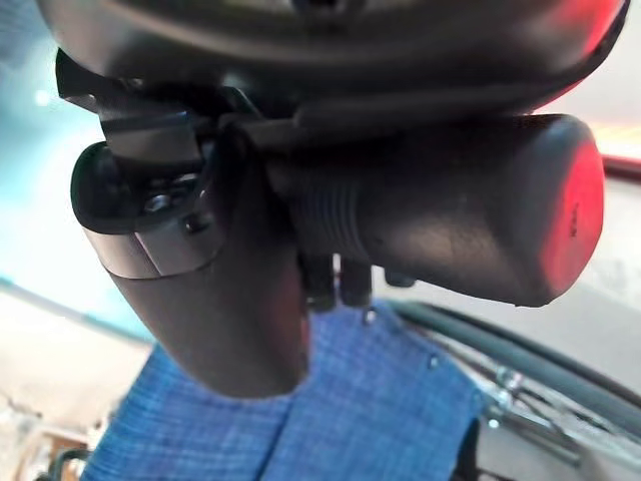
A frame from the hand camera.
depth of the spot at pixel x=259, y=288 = 2.6 inches
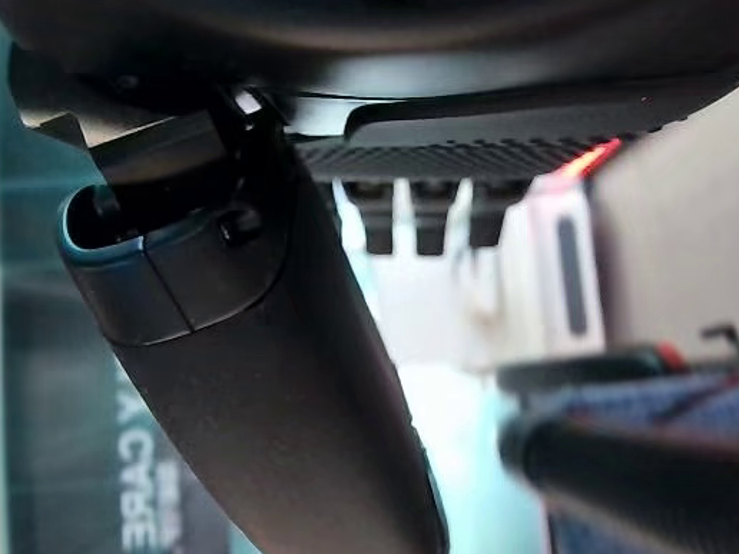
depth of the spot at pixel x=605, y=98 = 2.1 inches
